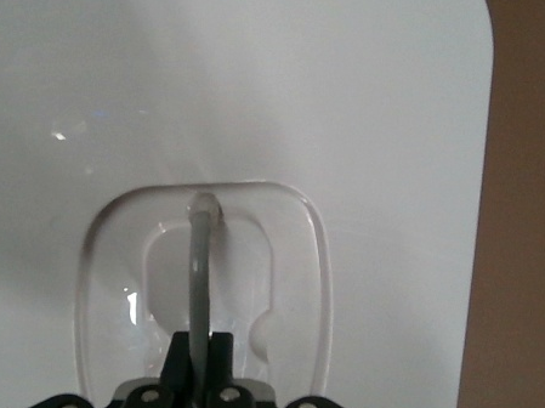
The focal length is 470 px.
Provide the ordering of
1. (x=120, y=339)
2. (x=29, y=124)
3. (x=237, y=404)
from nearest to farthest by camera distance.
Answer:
1. (x=237, y=404)
2. (x=29, y=124)
3. (x=120, y=339)

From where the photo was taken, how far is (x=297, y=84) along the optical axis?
0.542 ft

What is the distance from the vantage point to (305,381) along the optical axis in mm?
193

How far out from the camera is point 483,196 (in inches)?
17.10

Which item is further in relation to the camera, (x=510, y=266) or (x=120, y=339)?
(x=510, y=266)

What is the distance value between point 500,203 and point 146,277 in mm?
367

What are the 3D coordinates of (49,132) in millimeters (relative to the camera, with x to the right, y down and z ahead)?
(-73, -23, 147)

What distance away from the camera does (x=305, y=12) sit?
16.0 centimetres

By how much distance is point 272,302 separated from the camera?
18.4cm

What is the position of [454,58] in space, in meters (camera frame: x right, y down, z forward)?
(0.066, -0.053, 0.177)

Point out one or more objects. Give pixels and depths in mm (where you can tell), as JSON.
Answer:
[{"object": "white lid", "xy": [166, 84], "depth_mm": 153}, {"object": "clear handle", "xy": [202, 267]}]

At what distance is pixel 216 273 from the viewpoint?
17.7cm

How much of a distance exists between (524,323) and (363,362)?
334 mm

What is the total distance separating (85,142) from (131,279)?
0.052 meters

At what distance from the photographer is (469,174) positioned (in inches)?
7.42

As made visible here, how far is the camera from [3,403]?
15.7 centimetres

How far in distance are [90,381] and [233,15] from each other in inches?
5.55

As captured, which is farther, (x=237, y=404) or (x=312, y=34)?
(x=312, y=34)
